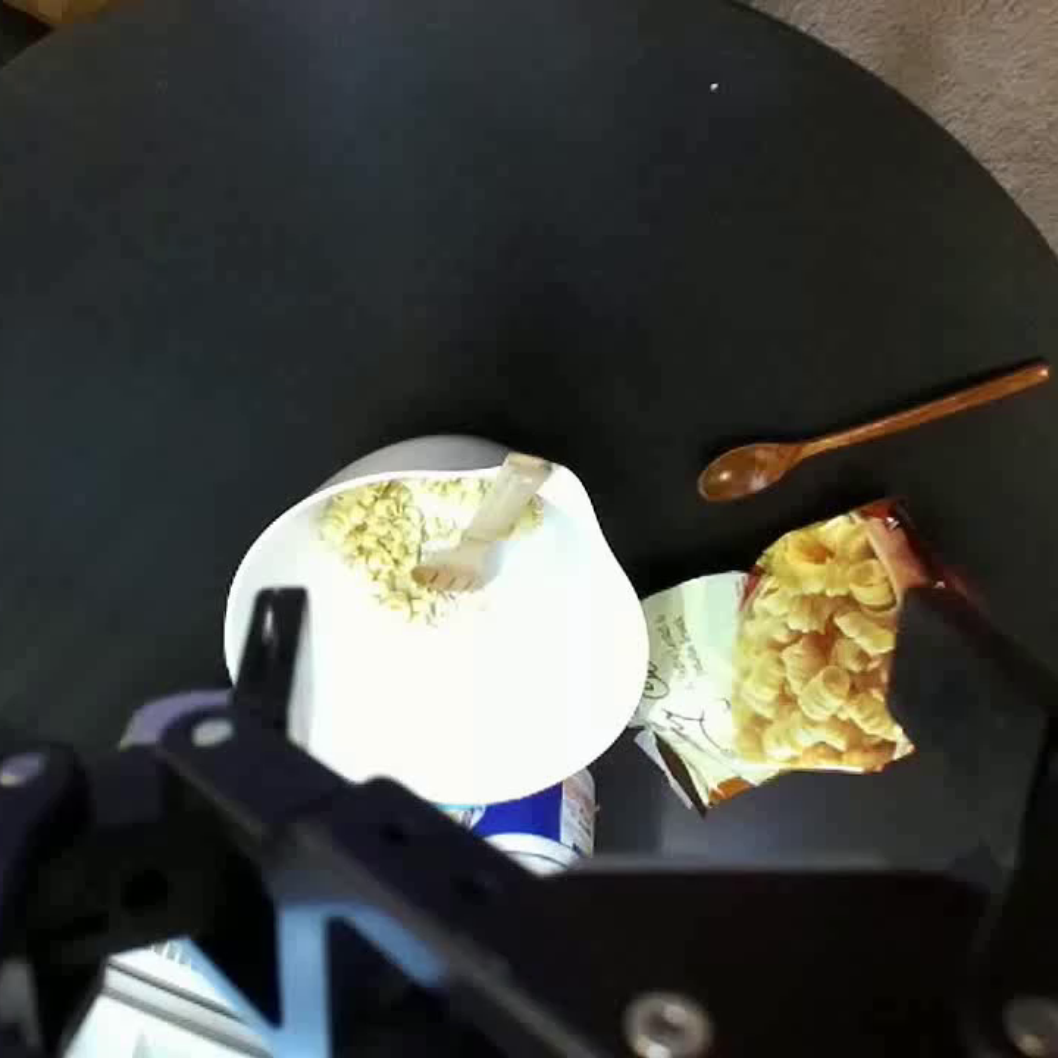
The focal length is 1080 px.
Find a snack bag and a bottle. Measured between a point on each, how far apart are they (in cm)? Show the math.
Snack bag: at (801, 648), depth: about 81.3 cm
Bottle: at (550, 816), depth: about 82.5 cm
Gap in the image plane: about 22.8 cm
Depth gap = 82.5 - 81.3 = 1.2 cm
Straight-line distance = sqrt(gap in the image plane^2 + depth gap^2) = sqrt(22.8^2 + 1.2^2) = 22.8 cm
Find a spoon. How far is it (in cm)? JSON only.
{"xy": [872, 428], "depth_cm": 73.9}
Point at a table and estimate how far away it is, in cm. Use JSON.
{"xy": [344, 222], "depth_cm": 72.0}
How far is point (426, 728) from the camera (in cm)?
83.8
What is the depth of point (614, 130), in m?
0.659
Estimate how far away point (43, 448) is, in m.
0.875
